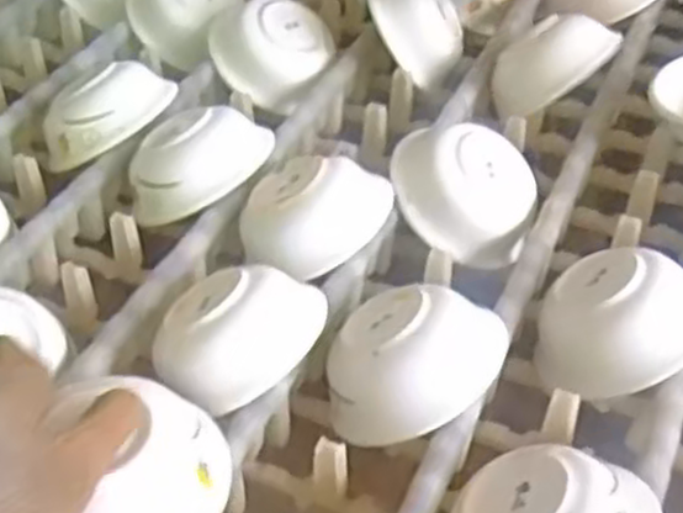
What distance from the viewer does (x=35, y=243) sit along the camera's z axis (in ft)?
2.089

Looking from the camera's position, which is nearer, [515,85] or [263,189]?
[263,189]

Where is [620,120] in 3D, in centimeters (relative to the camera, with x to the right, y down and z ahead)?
(23.4, -11.4, 80.6)

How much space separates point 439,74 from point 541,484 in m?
0.418

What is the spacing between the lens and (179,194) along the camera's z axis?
2.143 ft

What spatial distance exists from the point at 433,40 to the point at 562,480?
426 millimetres

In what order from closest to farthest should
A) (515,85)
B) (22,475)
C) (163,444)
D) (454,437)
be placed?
1. (22,475)
2. (163,444)
3. (454,437)
4. (515,85)

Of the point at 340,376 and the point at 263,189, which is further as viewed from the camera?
the point at 263,189

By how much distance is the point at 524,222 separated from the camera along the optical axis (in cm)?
65.9

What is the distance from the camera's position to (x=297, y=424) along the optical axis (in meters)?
0.569

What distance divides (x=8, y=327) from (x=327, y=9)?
47.5cm

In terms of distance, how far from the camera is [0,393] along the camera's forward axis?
0.410 metres

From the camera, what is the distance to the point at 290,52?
0.778 m

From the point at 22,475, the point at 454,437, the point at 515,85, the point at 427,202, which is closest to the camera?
the point at 22,475

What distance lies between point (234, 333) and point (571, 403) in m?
0.190

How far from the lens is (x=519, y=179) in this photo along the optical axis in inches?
26.30

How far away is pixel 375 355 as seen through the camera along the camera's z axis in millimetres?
525

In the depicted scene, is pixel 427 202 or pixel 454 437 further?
pixel 427 202

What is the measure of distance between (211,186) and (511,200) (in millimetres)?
205

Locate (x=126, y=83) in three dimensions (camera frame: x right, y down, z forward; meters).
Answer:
(-0.162, -0.130, 0.724)

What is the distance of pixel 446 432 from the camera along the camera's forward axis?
1.687ft

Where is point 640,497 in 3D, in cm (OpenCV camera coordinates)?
(14.3, 11.5, 46.2)

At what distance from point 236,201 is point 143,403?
22.0 cm
